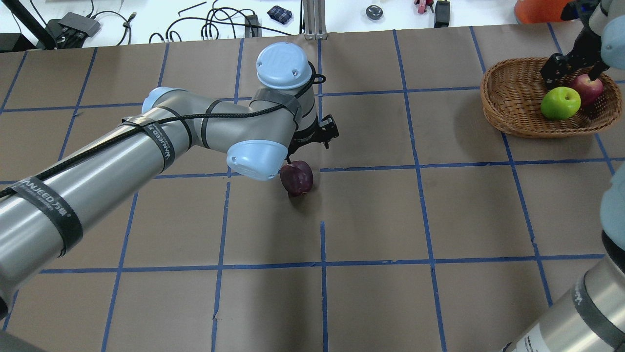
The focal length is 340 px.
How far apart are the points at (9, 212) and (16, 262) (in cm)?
4.4
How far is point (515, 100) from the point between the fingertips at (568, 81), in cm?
14.4
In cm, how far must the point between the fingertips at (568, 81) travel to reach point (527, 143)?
16.8
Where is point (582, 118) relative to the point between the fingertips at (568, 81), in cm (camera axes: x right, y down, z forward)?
11.9, 6.5, 11.0
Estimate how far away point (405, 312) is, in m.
0.738
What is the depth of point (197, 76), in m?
1.037
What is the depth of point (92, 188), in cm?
34.6
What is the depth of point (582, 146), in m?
0.871
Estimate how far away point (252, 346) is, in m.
0.721
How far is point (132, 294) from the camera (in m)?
0.780
